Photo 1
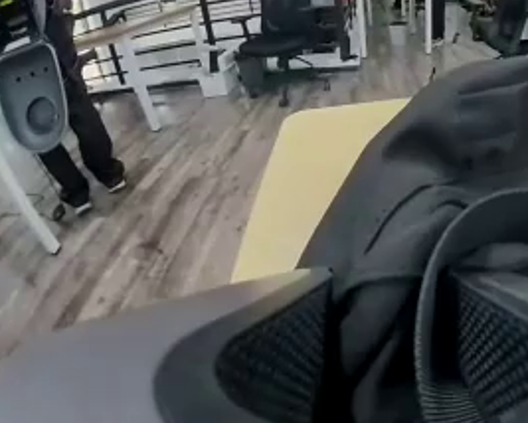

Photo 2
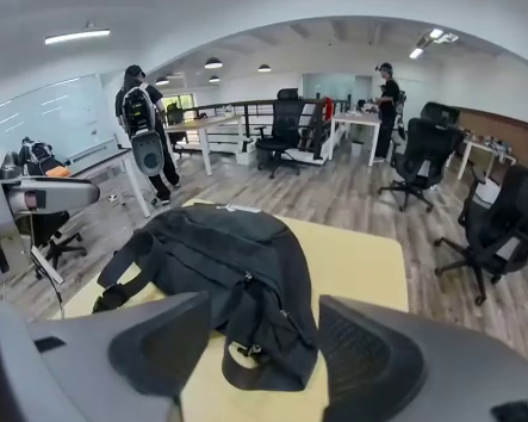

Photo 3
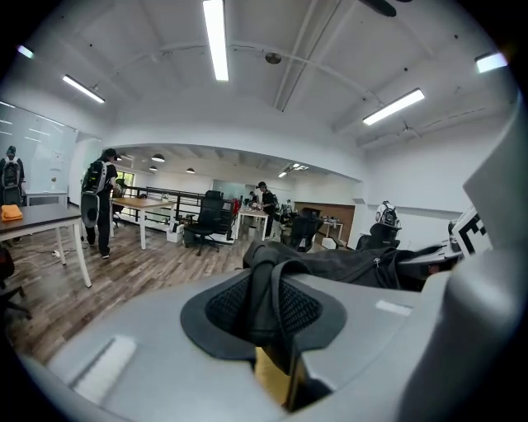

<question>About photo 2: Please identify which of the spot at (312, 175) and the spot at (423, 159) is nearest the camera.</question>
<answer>The spot at (423, 159) is in front.</answer>
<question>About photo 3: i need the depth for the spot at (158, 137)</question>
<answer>It's about 2.31 meters away.</answer>
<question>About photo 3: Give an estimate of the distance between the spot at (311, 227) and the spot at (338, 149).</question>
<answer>I'd say 2.61 meters.</answer>
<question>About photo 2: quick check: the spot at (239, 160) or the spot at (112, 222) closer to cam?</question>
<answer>The spot at (112, 222).</answer>
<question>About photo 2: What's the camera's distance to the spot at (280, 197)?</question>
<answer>Approximately 2.03 meters.</answer>
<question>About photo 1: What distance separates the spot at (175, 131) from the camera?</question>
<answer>Depth: 2.28 meters.</answer>
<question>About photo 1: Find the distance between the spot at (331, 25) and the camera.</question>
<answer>2.34 meters.</answer>
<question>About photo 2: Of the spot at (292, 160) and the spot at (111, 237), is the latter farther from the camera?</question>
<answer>No.</answer>
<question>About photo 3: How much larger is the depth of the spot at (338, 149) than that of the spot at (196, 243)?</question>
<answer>Just about 0.52 meters.</answer>
